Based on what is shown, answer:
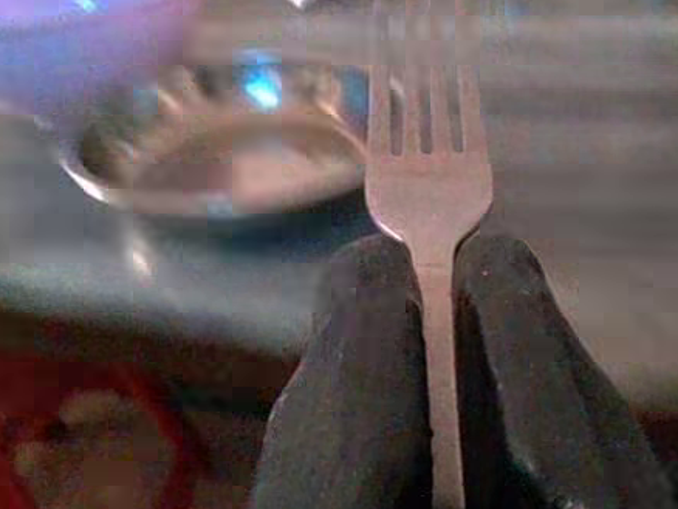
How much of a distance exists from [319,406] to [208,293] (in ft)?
0.60

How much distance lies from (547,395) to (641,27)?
1.456 feet

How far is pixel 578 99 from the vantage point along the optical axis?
0.33 m

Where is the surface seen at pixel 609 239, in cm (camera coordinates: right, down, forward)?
(10.3, -0.6, 23.3)

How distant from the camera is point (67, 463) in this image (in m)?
0.93

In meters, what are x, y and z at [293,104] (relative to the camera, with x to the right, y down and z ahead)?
(-0.023, -0.077, 0.320)

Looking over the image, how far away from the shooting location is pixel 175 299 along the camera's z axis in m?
0.24

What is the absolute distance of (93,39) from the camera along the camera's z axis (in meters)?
0.30

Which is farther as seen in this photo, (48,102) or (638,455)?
(48,102)

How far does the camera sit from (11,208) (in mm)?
290

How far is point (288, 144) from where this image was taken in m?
0.30

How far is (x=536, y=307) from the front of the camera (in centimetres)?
7.2

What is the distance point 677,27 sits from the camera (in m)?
0.42

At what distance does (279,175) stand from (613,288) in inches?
5.81

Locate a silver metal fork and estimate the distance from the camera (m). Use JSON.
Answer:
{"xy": [429, 189], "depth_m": 0.113}

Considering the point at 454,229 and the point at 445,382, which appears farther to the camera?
the point at 454,229

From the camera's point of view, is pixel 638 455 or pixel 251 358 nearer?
pixel 638 455

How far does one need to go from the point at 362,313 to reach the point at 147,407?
0.84 m
